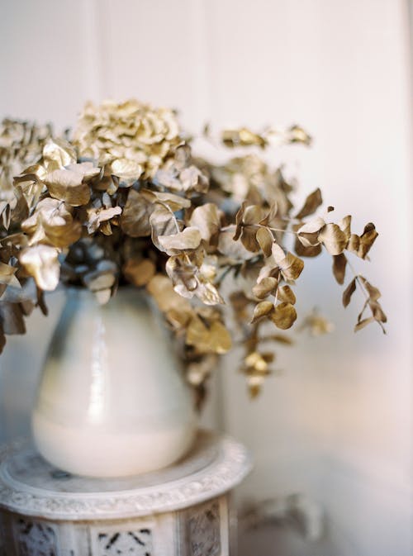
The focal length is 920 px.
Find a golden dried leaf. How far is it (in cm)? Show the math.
Position in the image: (52, 224)
Edge pixels: (25, 220), (81, 230)
Span in pixels = √((81 - 25)² + (230 - 220)²) = 57 px
True span ≈ 5.9 cm
Distance = focal length × true span / span in pixels = 920 × 5.9 / 57 = 95.2 cm
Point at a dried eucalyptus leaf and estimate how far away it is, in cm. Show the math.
Position in the image: (136, 215)
Edge pixels: (136, 191), (136, 236)
Span in pixels = 236 - 191 = 45 px
True span ≈ 5.3 cm
Distance = focal length × true span / span in pixels = 920 × 5.3 / 45 = 108.4 cm
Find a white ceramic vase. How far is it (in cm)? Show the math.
Position in the image: (111, 391)
Edge pixels: (110, 300), (118, 475)
Span in pixels = √((118 - 110)² + (475 - 300)²) = 175 px
True span ≈ 22.6 cm
Distance = focal length × true span / span in pixels = 920 × 22.6 / 175 = 118.8 cm
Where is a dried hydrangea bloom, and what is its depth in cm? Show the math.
Position in the image: (127, 137)
Edge pixels: (74, 131), (178, 143)
Span in pixels = √((178 - 74)² + (143 - 131)²) = 105 px
True span ≈ 12.9 cm
Distance = focal length × true span / span in pixels = 920 × 12.9 / 105 = 113.0 cm
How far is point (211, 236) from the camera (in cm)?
107.9
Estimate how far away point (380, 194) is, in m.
1.52
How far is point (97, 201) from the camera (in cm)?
104.9
